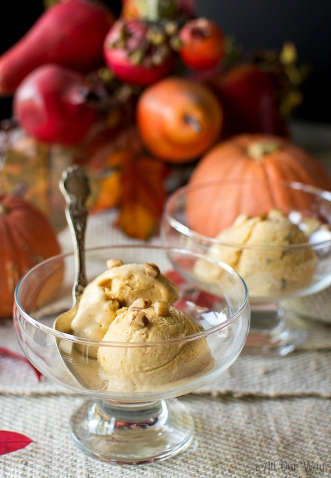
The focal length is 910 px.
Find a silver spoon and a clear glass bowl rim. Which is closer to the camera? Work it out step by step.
Silver spoon: pixel (63, 321), depth ≈ 44.4 cm
Clear glass bowl rim: pixel (130, 343), depth ≈ 39.3 cm
Depths: 39.3 < 44.4
Answer: clear glass bowl rim
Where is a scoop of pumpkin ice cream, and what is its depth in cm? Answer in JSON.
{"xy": [265, 255], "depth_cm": 49.8}
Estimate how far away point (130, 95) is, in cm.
67.9
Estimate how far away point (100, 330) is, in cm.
43.4
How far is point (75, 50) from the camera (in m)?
0.703
